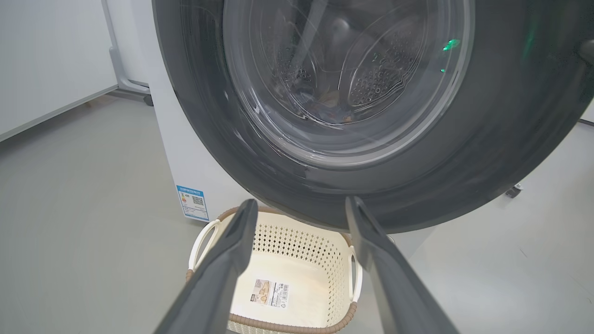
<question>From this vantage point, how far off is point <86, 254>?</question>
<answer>0.434 metres</answer>
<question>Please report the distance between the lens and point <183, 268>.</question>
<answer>0.472 metres</answer>
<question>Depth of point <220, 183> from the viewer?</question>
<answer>0.476 metres</answer>
